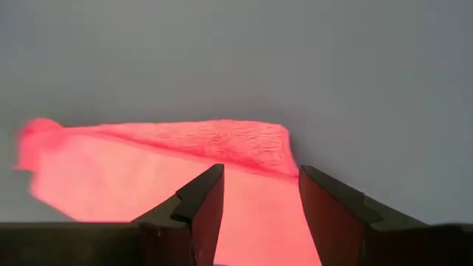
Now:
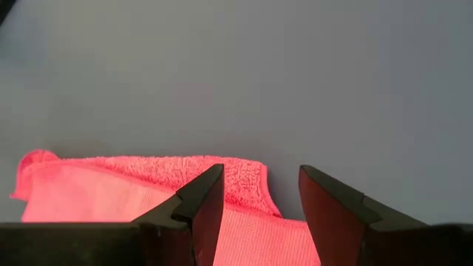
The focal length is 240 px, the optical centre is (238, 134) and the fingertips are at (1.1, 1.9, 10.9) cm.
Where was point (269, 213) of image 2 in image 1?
[290, 175]
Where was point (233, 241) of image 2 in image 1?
[250, 205]
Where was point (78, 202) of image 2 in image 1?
[89, 171]
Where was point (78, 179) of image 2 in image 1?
[86, 148]
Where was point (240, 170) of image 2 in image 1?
[260, 133]
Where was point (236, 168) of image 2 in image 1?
[256, 131]
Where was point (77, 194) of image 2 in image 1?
[86, 164]
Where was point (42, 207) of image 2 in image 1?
[51, 178]
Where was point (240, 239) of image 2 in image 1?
[257, 202]
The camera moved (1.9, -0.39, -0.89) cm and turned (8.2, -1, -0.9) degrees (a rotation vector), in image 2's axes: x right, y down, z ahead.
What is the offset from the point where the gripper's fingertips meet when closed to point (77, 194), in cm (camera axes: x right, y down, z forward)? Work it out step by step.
In image 1: (86, 164)
Lens distortion: small, but the point shifts too little to triangulate reliably
Estimated depth ~ 22.4 cm
Right of the camera ~ -15.3 cm
Down from the camera ~ 5.8 cm
Offset = (right, down, depth) - fingertips = (-15.3, 5.8, 22.4) - (1.1, 1.9, 10.9) = (-16.4, 3.9, 11.5) cm
Is that point where the fingertips would close? no
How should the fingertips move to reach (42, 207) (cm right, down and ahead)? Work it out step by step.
In image 1: (51, 178)
Lens distortion: small
Corrected for the turn = (51, 178) rotated by (-8.2, 1, 0.9) degrees = (50, 211)
Parallax in x = 50 - 42 = 8 px, too small to triangulate
Estimated depth ~ 23.5 cm
Right of the camera ~ -19.6 cm
Down from the camera ~ 7.4 cm
Offset = (right, down, depth) - fingertips = (-19.6, 7.4, 23.5) - (1.1, 1.9, 10.9) = (-20.7, 5.5, 12.6) cm
Is that point where the fingertips would close? no
